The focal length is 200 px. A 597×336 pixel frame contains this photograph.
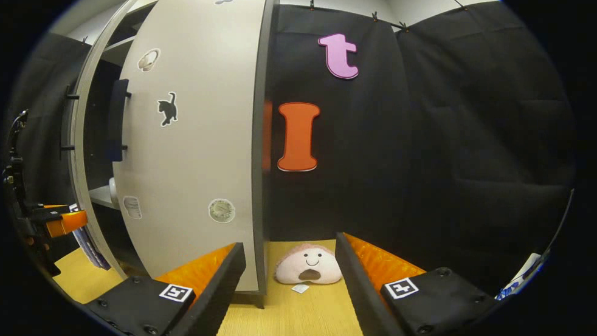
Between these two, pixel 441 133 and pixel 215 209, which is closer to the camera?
pixel 215 209

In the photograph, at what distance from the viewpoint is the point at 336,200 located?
0.84 meters

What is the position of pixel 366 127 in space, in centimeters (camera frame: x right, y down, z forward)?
(30.6, -19.8, 80.1)

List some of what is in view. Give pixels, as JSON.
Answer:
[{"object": "bench", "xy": [291, 324]}, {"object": "bottle", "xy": [112, 192]}]

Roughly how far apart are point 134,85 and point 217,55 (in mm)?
160

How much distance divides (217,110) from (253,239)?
25.5 cm

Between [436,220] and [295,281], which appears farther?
[436,220]

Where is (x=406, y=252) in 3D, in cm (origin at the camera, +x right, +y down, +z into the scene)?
(58.1, 51.5, 82.8)

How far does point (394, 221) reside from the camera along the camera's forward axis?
2.891ft

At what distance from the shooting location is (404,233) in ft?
2.81

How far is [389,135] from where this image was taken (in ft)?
2.67

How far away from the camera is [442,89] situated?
65.0cm

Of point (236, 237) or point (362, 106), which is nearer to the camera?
point (236, 237)

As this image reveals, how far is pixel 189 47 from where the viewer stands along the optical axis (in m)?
0.23

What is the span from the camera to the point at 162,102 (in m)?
0.23

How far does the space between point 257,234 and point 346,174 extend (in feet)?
1.93

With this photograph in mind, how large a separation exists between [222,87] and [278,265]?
22.27 inches

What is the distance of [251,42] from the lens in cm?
25.7
